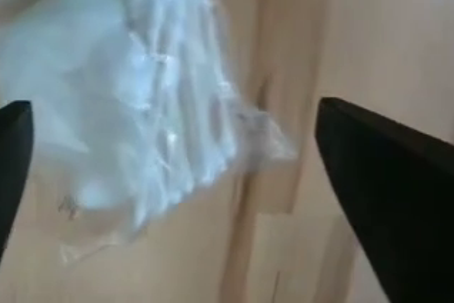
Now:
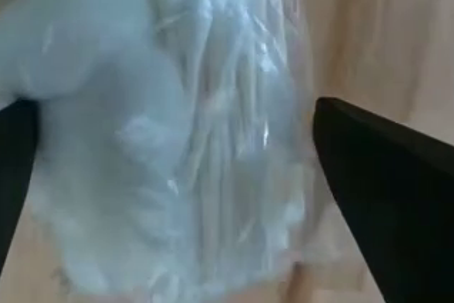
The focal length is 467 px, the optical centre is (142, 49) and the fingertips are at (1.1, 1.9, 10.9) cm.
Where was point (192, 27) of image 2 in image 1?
[149, 22]
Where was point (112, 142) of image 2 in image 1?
[99, 98]
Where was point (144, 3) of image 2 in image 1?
[119, 6]
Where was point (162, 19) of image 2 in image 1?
[130, 16]
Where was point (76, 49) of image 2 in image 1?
[72, 38]
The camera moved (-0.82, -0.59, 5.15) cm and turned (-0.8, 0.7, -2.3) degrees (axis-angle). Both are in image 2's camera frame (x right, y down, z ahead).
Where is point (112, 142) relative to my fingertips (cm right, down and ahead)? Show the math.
Match in image 1: (99, 98)
Lens distortion: small
With the camera's turn undone = (99, 98) rotated by (0.8, -0.7, 2.3) degrees = (92, 90)
Parallax in y = 90 - 142 = -52 px
Pixels from centre = 90 - 49 = 41 px
Depth = (focal length * move down - pixels from centre * move ahead) / parallax = (467 * (-0.59) - 41 * 5.15) / (-52) = (-275.53 - 211.15) / (-52) = -486.68 / (-52) = 9.4 cm
Right of the camera = (x - centre x) * depth / focal length = (112 - 142) * 9.4 / 467 = -0.6 cm
Down from the camera = (y - centre y) * depth / focal length = (142 - 49) * 9.4 / 467 = 1.9 cm
From the fingertips = (right, down, depth) - fingertips = (-0.6, 1.9, 9.4) - (1.1, 1.9, 10.9) = (-1.7, 0.0, -1.5) cm
Between the fingers? yes
